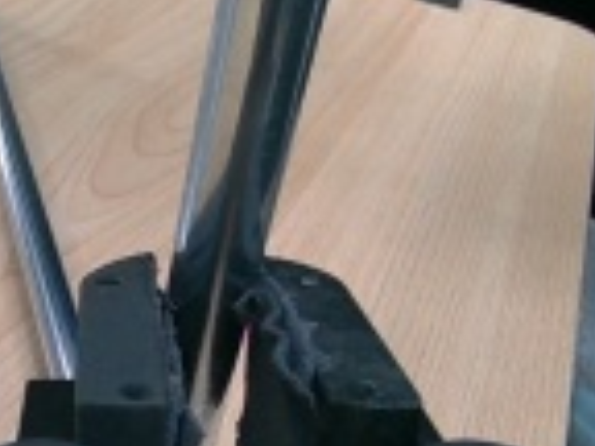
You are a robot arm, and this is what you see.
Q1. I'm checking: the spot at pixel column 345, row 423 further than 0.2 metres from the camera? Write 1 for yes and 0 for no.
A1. 0

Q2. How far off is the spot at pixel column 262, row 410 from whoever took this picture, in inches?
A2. Roughly 3.7 inches from the viewpoint.

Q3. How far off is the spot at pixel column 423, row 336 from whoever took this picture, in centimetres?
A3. Maybe 23.0 centimetres.

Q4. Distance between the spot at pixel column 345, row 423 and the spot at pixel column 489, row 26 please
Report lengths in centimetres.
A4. It comes to 39.9 centimetres.

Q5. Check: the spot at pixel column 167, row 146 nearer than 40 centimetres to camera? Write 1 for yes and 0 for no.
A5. 1

